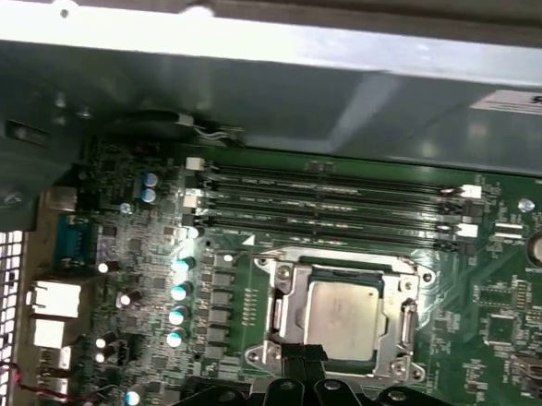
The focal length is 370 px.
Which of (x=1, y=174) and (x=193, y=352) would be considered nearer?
(x=1, y=174)

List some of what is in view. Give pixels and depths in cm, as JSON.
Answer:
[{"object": "cpu cover", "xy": [293, 284], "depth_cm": 20.3}]

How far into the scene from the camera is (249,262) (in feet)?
0.687

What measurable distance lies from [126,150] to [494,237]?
0.712 ft

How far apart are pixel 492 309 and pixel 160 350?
0.192 meters

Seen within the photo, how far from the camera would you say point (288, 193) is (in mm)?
209

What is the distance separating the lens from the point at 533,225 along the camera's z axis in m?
0.205

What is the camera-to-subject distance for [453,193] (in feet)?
0.645

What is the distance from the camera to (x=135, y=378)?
210mm

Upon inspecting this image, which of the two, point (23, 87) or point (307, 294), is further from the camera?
point (307, 294)

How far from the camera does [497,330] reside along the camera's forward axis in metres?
0.205

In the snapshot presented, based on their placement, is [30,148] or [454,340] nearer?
[30,148]

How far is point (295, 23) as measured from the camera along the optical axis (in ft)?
0.201

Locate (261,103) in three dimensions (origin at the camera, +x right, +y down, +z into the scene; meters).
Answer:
(-0.004, -0.038, 0.141)

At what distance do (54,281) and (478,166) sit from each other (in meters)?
0.232

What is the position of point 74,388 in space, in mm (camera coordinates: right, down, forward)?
(-110, 104, 202)

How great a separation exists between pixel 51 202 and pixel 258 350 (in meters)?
0.137

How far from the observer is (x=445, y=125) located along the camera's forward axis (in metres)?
0.131
